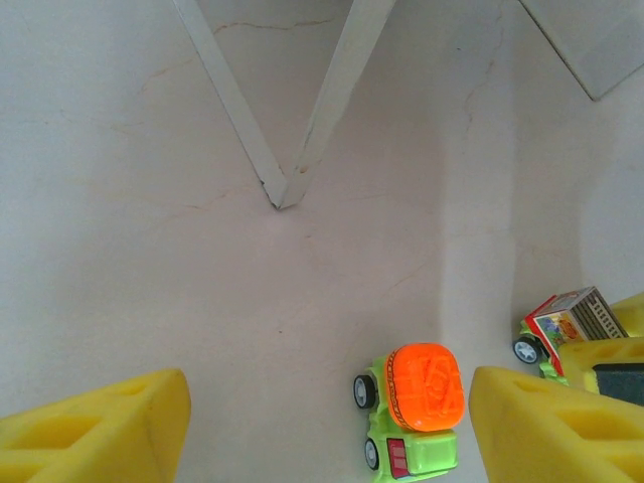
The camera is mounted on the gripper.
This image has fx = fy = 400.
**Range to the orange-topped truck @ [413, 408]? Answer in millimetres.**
132 mm

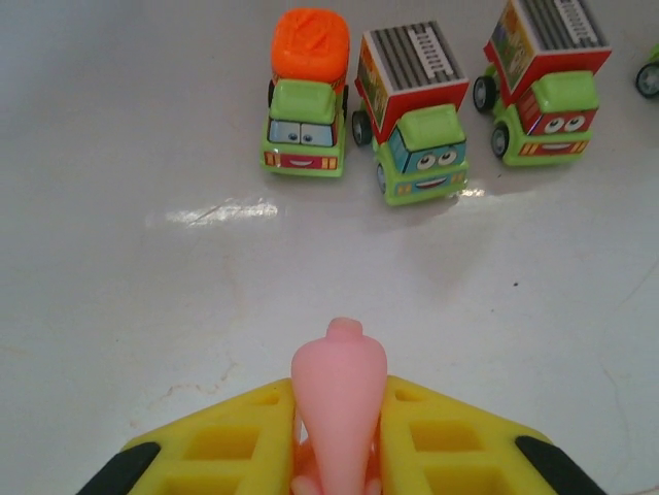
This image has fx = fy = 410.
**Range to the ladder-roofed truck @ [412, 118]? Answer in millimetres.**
122 mm

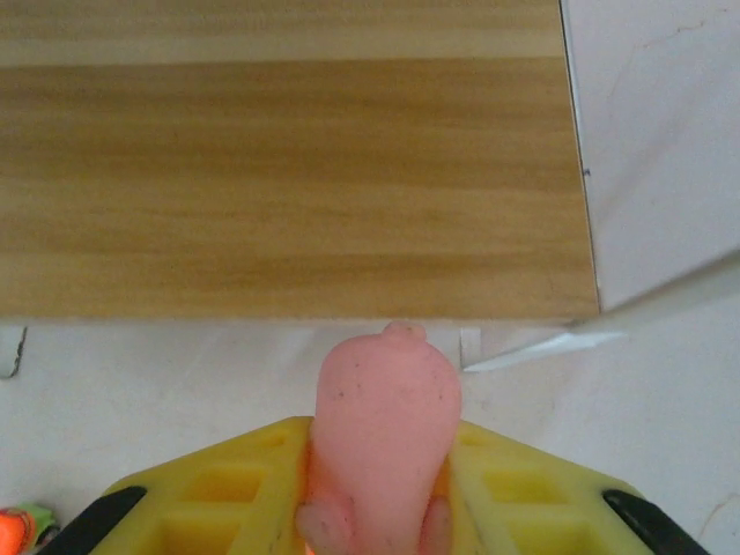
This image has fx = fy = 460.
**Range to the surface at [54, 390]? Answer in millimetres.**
271 mm

